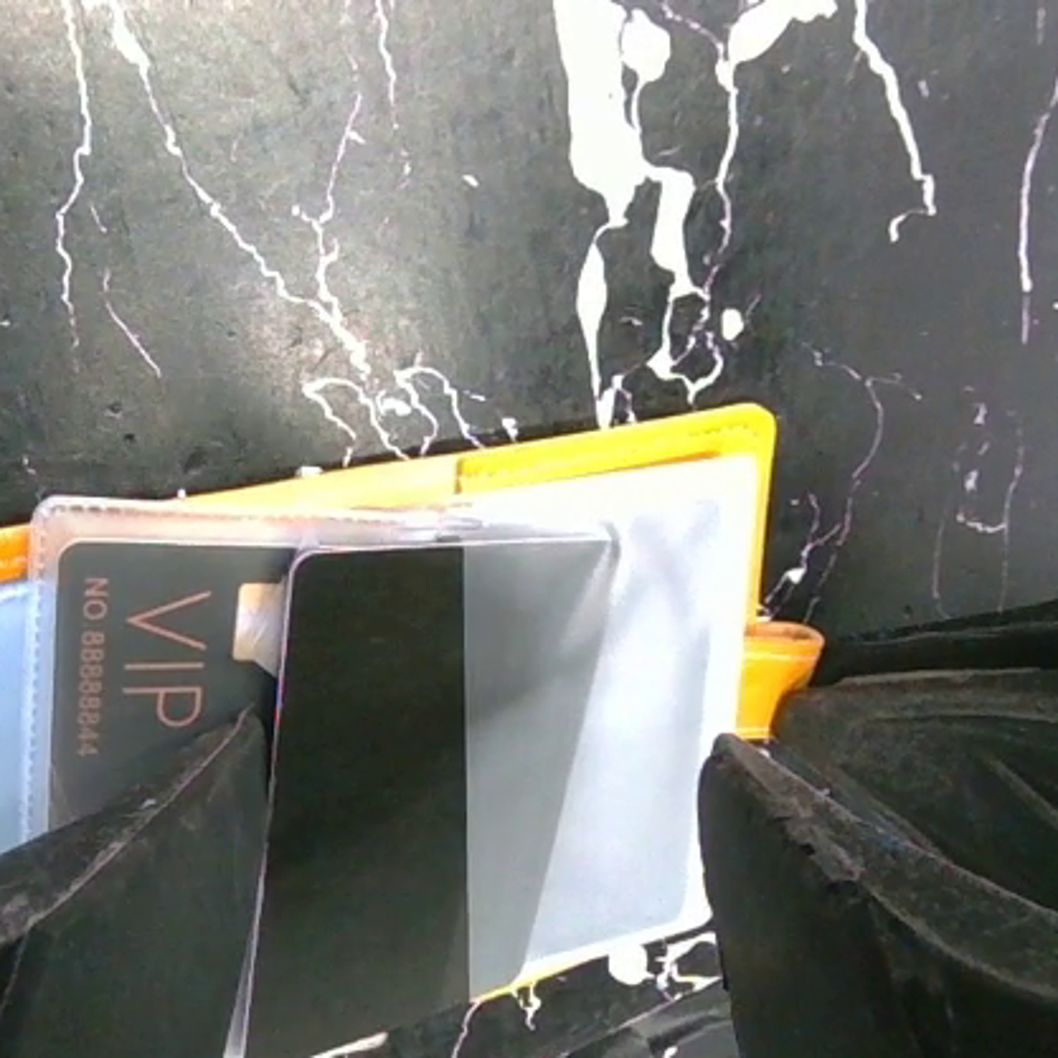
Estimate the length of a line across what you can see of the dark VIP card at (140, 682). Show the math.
Real span ≈ 2.8 cm
Edges: (55, 681), (273, 686)
Span in pixels = √((273 − 55)² + (686 − 681)²) = 218 px
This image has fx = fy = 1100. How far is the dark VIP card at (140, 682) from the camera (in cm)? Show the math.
Depth = focal length × real span ÷ span in pixels = 1100 × 2.8 ÷ 218 = 14.1 cm
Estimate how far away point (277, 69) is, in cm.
12.8
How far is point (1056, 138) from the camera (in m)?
0.189
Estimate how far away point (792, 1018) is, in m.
0.102
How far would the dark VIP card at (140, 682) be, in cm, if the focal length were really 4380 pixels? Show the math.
Depth = focal length × real span ÷ span in pixels = 4380 × 2.8 ÷ 218 = 56.3 cm
